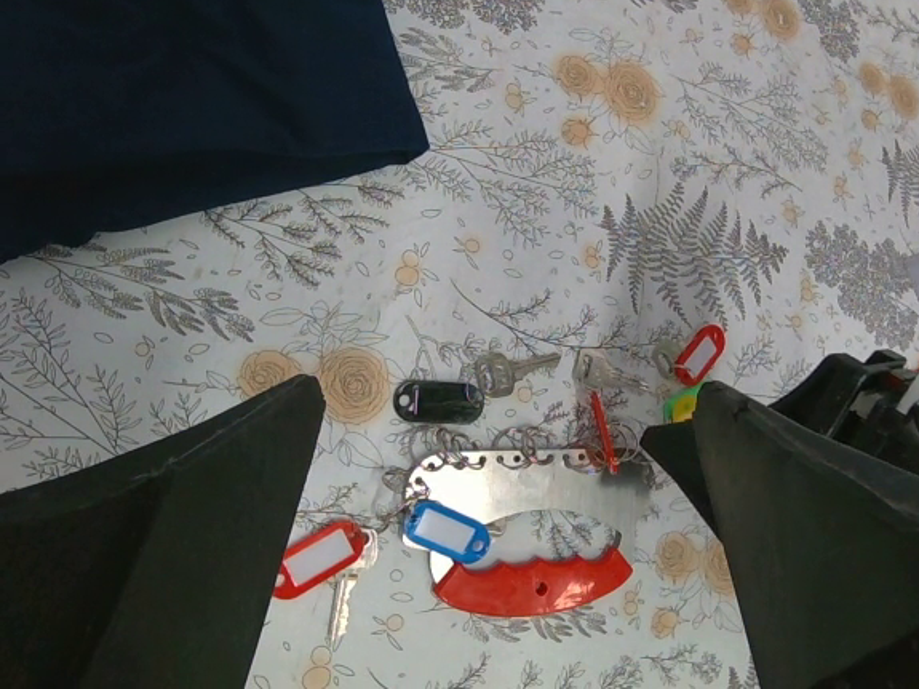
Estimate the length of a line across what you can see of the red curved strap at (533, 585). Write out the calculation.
True span ~ 2.9 cm
Edges: (530, 560), (537, 616)
Span in the image = sqrt((537 - 530)**2 + (616 - 560)**2) = 56 px
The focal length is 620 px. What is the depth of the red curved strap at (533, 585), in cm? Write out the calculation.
Distance = focal length * true span / span in the image = 620 * 2.9 / 56 = 32.1 cm
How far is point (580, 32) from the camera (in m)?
0.406
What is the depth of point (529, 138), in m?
0.378
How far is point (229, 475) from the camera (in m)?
0.104
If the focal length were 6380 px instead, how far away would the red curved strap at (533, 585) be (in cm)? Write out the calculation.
Distance = focal length * true span / span in the image = 6380 * 2.9 / 56 = 330.4 cm
